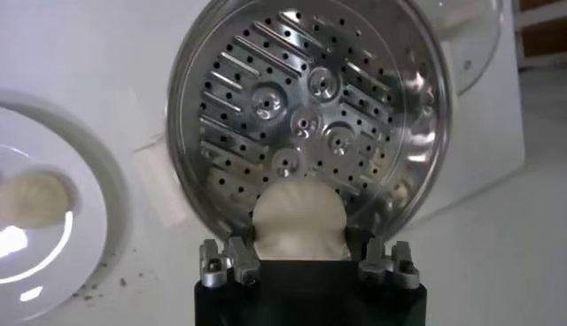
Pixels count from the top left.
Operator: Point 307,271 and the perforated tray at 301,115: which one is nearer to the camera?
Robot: Point 307,271.
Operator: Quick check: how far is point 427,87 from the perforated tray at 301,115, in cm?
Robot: 14.9 cm.
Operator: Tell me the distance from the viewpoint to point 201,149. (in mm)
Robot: 323 mm.
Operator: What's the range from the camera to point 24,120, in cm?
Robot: 38.0 cm.
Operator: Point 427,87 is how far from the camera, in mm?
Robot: 338 mm.
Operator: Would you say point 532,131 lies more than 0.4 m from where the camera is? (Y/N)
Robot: Y.
